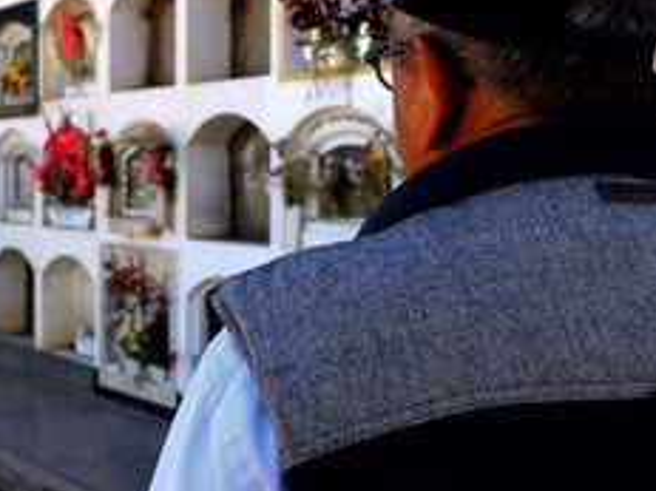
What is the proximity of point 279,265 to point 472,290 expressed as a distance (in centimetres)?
14

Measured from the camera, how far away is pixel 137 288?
208 inches

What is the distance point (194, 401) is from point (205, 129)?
4.34m

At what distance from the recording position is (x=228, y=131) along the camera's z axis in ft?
16.6

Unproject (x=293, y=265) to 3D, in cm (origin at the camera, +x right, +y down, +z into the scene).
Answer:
(-3, 1, 76)

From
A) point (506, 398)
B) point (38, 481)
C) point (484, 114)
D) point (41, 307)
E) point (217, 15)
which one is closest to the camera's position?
point (506, 398)

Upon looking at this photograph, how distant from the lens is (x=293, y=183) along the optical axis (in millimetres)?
4369

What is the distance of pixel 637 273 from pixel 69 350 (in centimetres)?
558

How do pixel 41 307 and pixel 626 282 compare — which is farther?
pixel 41 307

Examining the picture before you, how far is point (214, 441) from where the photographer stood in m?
0.72

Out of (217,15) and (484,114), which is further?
(217,15)

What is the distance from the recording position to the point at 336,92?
422 cm

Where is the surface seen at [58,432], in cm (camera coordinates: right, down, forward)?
(-125, 87, 467)

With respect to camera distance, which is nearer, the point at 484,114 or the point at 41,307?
the point at 484,114

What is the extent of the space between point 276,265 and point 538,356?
0.64ft

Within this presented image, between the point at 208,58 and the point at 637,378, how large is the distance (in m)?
4.56

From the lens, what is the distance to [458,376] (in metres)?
0.69

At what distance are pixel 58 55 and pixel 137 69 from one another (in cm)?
66

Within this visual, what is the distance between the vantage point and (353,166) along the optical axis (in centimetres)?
421

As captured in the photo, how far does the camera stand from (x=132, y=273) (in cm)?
530

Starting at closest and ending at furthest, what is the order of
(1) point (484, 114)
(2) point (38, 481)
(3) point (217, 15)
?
(1) point (484, 114) → (2) point (38, 481) → (3) point (217, 15)

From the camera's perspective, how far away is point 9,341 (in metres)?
6.30

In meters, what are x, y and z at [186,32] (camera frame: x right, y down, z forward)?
(-0.71, -1.07, 5.02)
